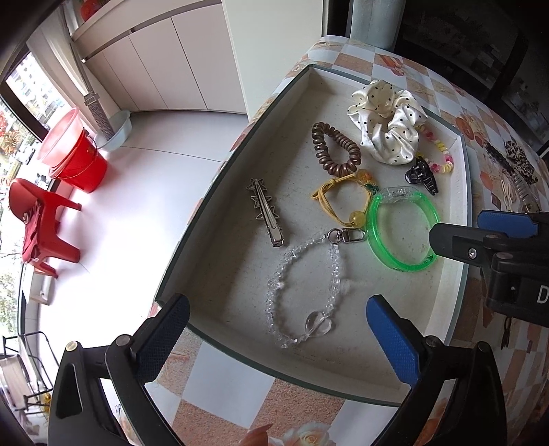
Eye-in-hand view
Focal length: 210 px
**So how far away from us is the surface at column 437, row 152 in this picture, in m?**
0.188 metres.

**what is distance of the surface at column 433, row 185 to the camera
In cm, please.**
16.1 centimetres.

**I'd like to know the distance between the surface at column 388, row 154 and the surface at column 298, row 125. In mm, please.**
97 millimetres.

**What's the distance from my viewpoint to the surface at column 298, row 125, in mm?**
200 millimetres.

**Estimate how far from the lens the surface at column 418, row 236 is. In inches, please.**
6.3 inches.

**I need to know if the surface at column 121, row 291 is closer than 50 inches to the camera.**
Yep.

